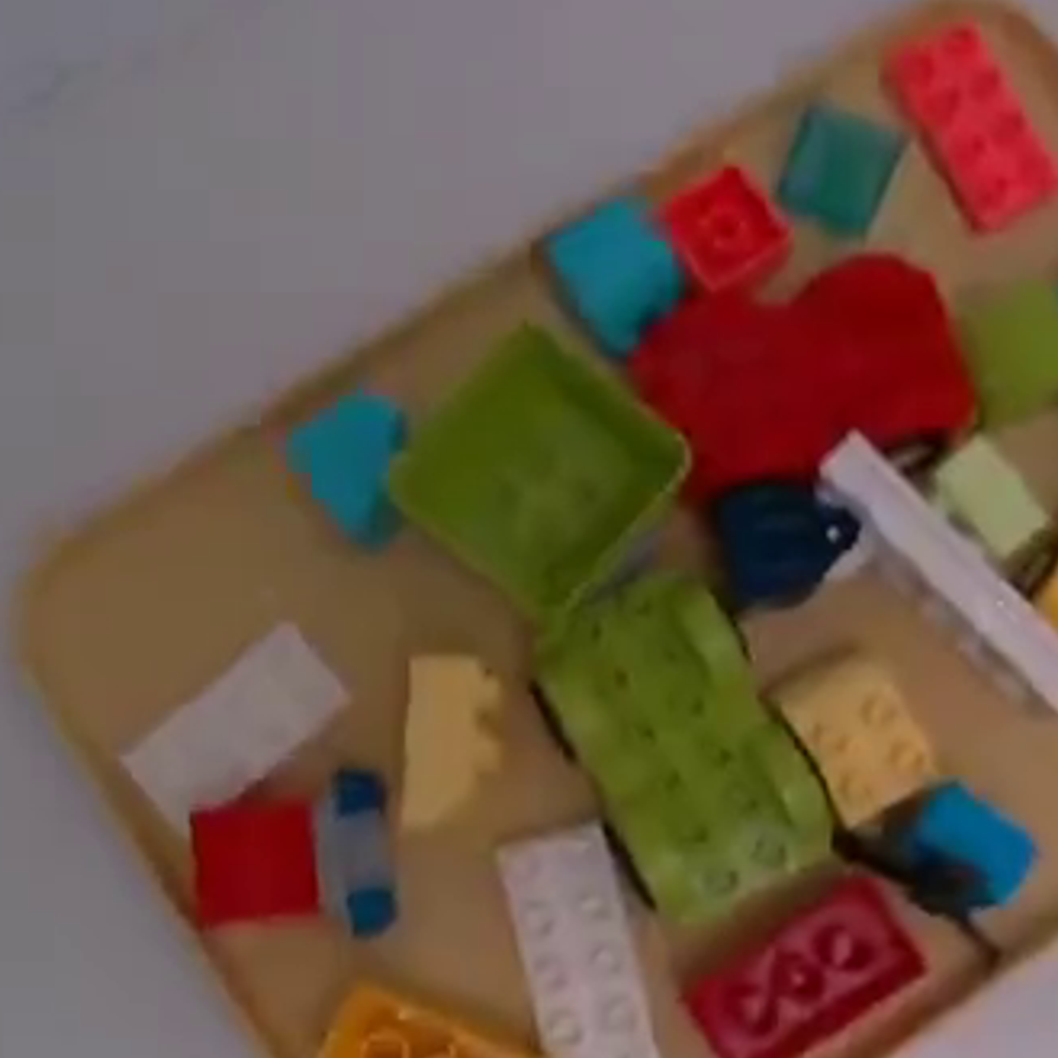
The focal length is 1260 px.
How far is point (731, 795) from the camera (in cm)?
35.6
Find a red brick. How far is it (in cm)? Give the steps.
Position in the image: (802, 979)
Opposite edges: (710, 1043), (900, 917)
Apparent size = √((900 − 710)² + (1043 − 917)²) = 228 px
Physical size ≈ 6.4 cm
Distance = focal length × physical size ÷ apparent size = 1260 × 6.4 ÷ 228 = 35.4 cm
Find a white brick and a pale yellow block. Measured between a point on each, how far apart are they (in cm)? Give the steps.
White brick: at (590, 998), depth ≈ 36.1 cm
Pale yellow block: at (857, 738), depth ≈ 36.4 cm
Gap across the image ≈ 10.7 cm
Depth gap = 36.4 − 36.1 = 0.3 cm
Distance = √(gap across the image² + depth gap²) = √(10.7² + 0.3²) = 10.7 cm
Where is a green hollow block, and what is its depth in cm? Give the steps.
Position in the image: (541, 471)
Opposite edges: (460, 560), (623, 382)
Apparent size = √((623 − 460)² + (560 − 382)²) = 241 px
Physical size ≈ 6.6 cm
Distance = focal length × physical size ÷ apparent size = 1260 × 6.6 ÷ 241 = 34.5 cm
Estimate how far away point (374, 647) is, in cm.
38.2
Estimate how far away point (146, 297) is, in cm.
39.7
